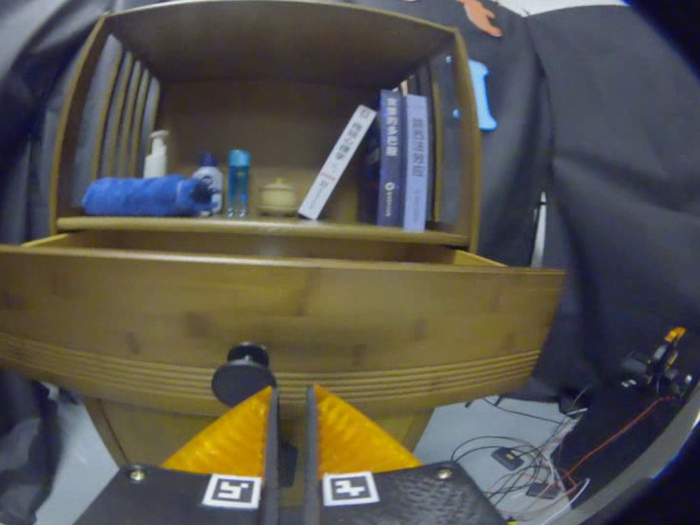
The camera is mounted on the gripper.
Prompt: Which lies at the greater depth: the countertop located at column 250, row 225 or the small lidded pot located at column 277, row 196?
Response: small lidded pot

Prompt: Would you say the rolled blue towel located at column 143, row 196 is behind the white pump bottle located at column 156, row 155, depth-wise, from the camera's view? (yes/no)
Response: No.

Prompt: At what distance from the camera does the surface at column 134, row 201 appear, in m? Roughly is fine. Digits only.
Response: 0.33

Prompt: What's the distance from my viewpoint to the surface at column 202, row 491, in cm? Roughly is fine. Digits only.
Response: 5

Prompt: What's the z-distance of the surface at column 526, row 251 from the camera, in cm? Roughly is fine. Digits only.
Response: 101

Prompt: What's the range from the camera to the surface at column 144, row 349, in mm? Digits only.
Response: 160

